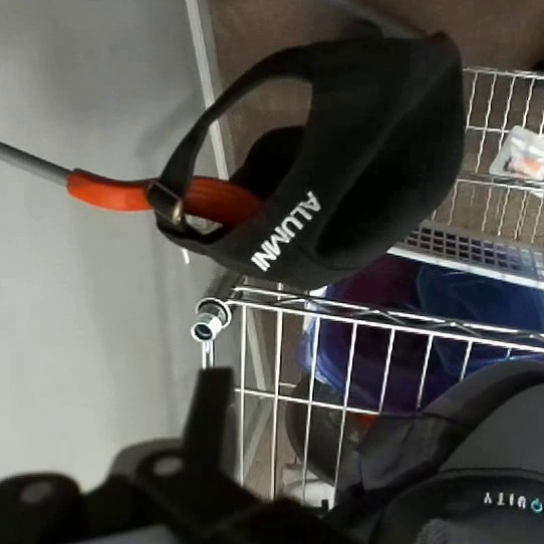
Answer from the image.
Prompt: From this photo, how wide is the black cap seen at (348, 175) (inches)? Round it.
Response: 5 inches wide.

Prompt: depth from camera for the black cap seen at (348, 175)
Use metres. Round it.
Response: It's about 0.37 metres away.

